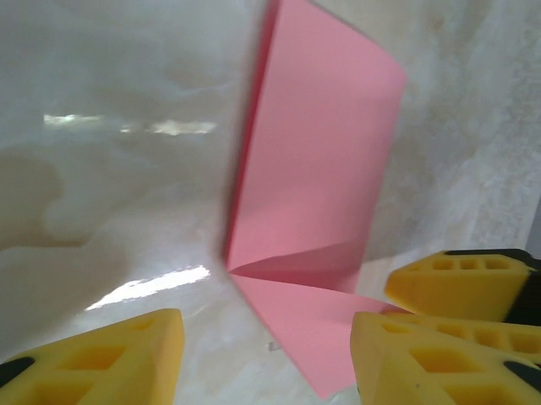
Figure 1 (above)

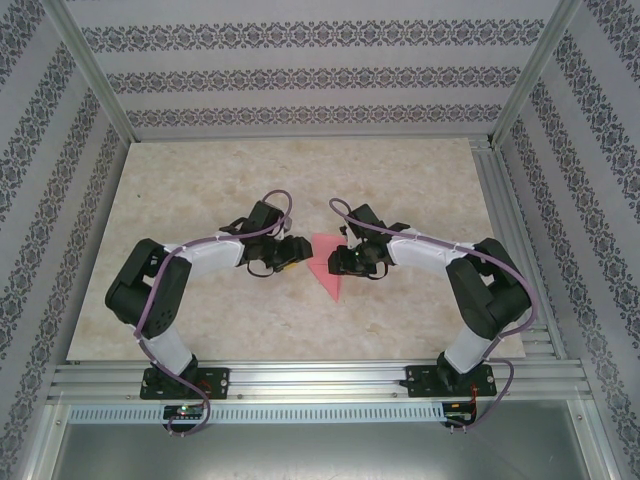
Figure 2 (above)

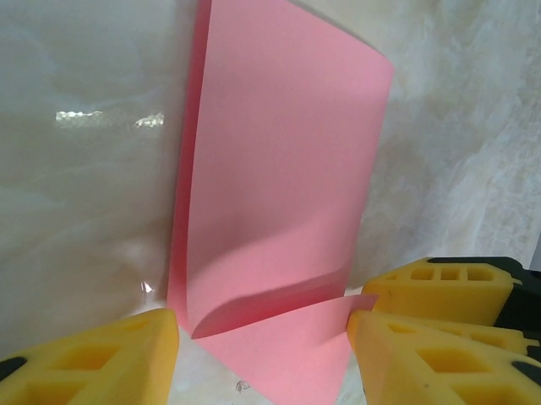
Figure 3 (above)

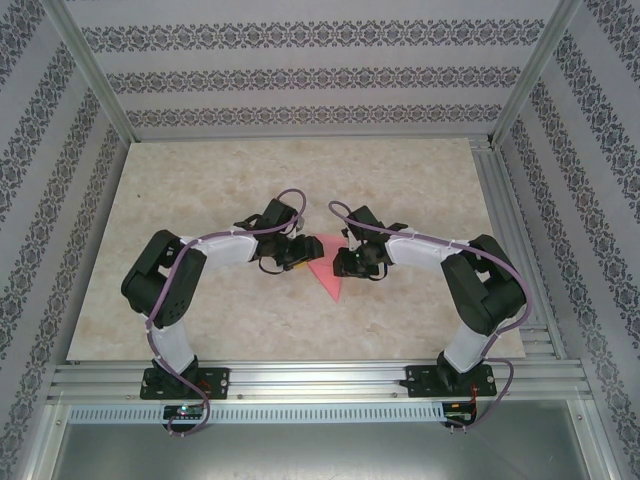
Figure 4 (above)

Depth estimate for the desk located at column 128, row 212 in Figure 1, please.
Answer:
99 millimetres
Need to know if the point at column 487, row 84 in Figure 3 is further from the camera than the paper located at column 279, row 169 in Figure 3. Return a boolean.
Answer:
true
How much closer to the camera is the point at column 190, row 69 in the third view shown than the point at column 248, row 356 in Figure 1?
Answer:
61 millimetres
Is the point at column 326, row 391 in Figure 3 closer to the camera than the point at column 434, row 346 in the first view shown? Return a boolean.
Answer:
false
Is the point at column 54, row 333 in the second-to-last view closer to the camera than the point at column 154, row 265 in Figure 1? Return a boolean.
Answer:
true
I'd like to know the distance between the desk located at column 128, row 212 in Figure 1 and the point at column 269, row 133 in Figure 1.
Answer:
58 millimetres
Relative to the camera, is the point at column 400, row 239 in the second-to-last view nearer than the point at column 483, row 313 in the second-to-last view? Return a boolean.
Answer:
false
